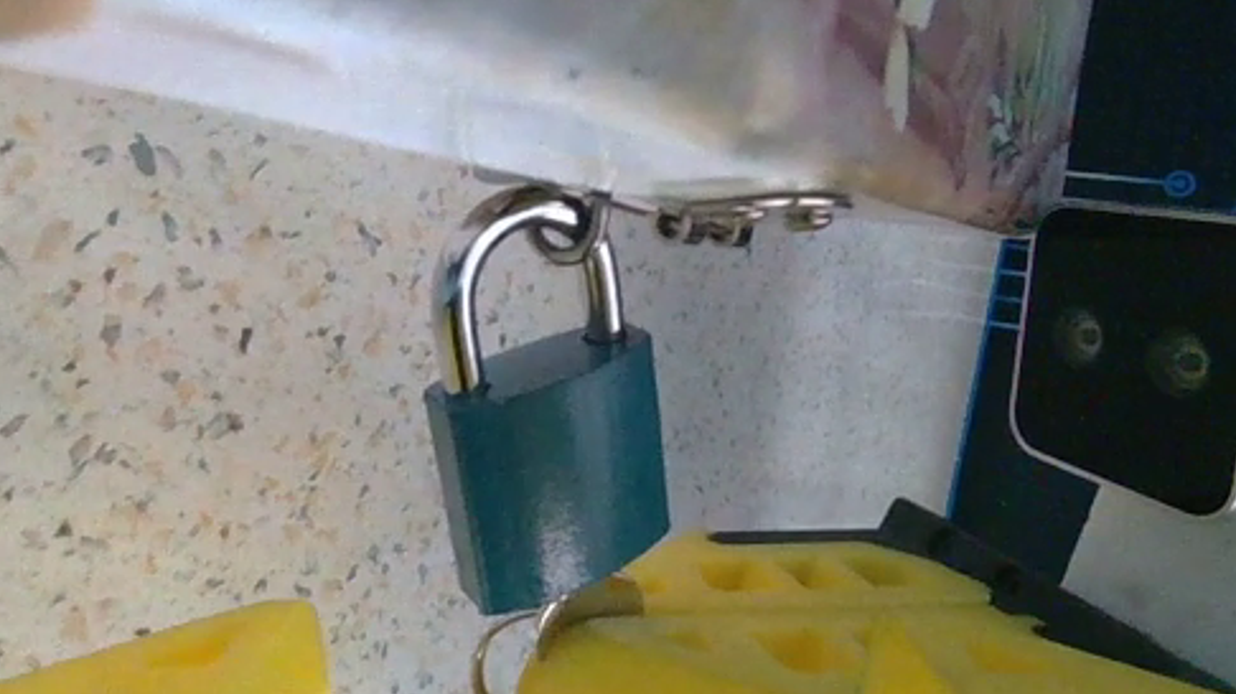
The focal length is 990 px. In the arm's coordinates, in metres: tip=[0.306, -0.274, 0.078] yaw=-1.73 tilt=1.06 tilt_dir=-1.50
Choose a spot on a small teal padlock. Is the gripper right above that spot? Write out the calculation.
Small teal padlock: at (550, 474)
Going straight down, the gripper lands at: (145, 486)
Offset right in the picture ≈ 0.005 m
Offset up in the picture ≈ 0.014 m
Picture right, in the arm's axes = (cos(yaw), sin(yaw)) = (cos(-1.73), sin(-1.73)) = (-0.159, -0.987)
Picture up, in the arm's axes = (-sin(yaw), cos(yaw)) = (0.987, -0.159)
Move = offset right × picture right + offset up × picture up = 0.005 × (-0.159, -0.987) + 0.014 × (0.987, -0.159) = (0.013, -0.007) m
Target = tip + move = (0.306, -0.274) + (0.013, -0.007) = (0.319, -0.281) m
Distance to move = √(0.013² + (-0.007)²) = 0.015 m
Lined up (within 0.02 m)? 0.015 < 0.02, so yes
